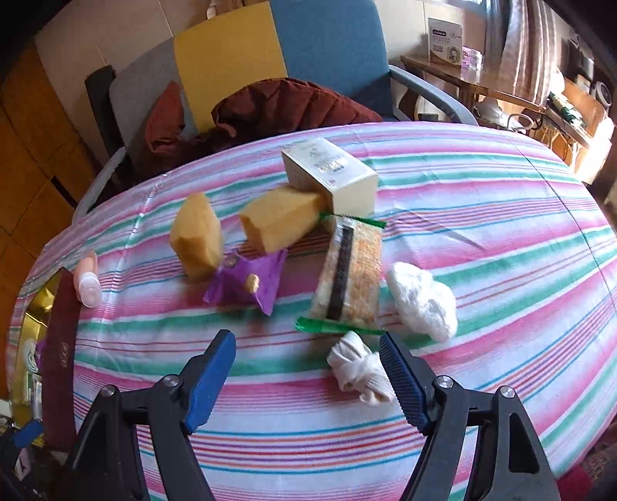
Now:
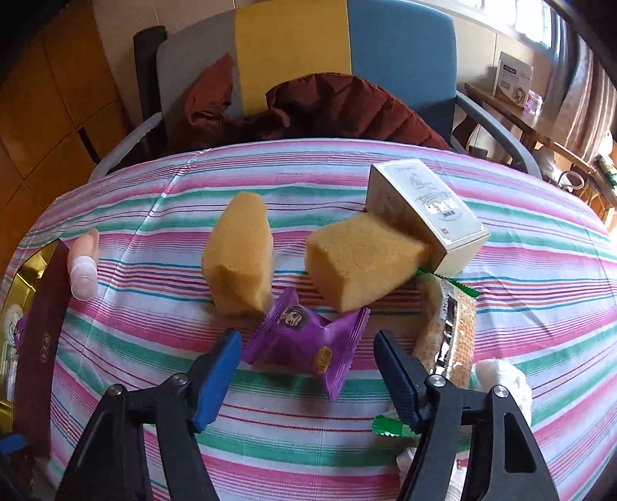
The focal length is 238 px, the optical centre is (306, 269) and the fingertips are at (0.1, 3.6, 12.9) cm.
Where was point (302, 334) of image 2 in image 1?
[235, 269]
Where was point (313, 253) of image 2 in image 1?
[244, 222]
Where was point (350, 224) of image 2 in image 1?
[266, 196]
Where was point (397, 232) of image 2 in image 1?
[299, 192]
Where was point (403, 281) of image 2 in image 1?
[311, 225]
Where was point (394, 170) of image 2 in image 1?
[298, 150]
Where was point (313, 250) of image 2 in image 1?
[244, 220]
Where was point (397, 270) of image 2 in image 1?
[299, 217]
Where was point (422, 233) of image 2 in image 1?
[319, 188]
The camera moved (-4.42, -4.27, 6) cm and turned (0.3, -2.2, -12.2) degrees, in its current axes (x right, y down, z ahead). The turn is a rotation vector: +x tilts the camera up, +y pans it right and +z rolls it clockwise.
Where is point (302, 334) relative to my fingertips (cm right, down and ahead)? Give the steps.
Match in image 1: (235, 269)
Lens distortion: small
Without the rotation = (235, 269) rotated by (-0.3, 2.2, 12.2) degrees = (246, 256)
Shift in y = 256 - 334 = -78 px
Pixels from centre = 256 - 269 = -13 px
Depth = (focal length * move down - pixels from centre * move ahead) / shift = (238 * (-4.27) - (-13) * 6) / (-78) = (-1016.26 - (-78)) / (-78) = -938.26 / (-78) = 12.0 cm
Right of the camera = (x - centre x) * depth / focal length = (302 - 306) * 12.0 / 238 = -0.2 cm
Down from the camera = (y - centre y) * depth / focal length = (334 - 269) * 12.0 / 238 = 3.3 cm
From the fingertips = (right, down, depth) - fingertips = (-0.2, 3.3, 12.0) - (0.1, 3.6, 12.9) = (-0.3, -0.3, -0.9) cm
Between the fingers? yes
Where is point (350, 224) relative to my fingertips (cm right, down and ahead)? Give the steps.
Match in image 1: (266, 196)
Lens distortion: small
Without the rotation = (266, 196) rotated by (-0.3, 2.2, 12.2) degrees = (291, 192)
Shift in x = 291 - 350 = -59 px
Pixels from centre = 291 - 306 = -15 px
Depth = (focal length * move right - pixels from centre * move ahead) / shift = (238 * (-4.42) - (-15) * 6) / (-59) = (-1051.96 - (-90)) / (-59) = -961.96 / (-59) = 16.3 cm
Right of the camera = (x - centre x) * depth / focal length = (350 - 306) * 16.3 / 238 = 3.0 cm
Down from the camera = (y - centre y) * depth / focal length = (224 - 269) * 16.3 / 238 = -3.1 cm
From the fingertips = (right, down, depth) - fingertips = (3.0, -3.1, 16.3) - (0.1, 3.6, 12.9) = (2.9, -6.7, 3.4) cm
Between the fingers? no
